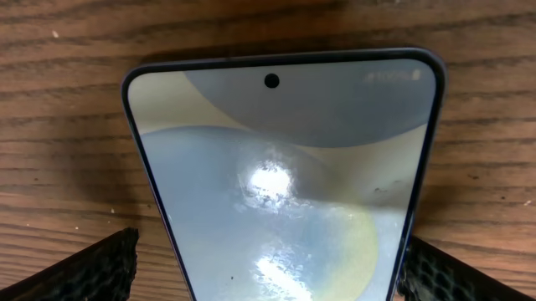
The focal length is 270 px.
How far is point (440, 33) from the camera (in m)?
0.062
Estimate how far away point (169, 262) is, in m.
0.109
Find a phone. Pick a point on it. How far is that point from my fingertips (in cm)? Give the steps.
Where the fingertips would meet: pixel (266, 247), depth ≈ 9.5 cm
Phone: pixel (283, 138), depth ≈ 7.3 cm
Ahead = object depth - fingertip depth = 7.3 - 9.5 = -2.2 cm
Right of the fingertips ≈ 0.5 cm
Down from the fingertips ≈ -3.7 cm
Distance = √(ahead² + right² + down²) = √((-2.2)² + 0.5² + (-3.7)²) = 4.3 cm
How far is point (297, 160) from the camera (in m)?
0.076
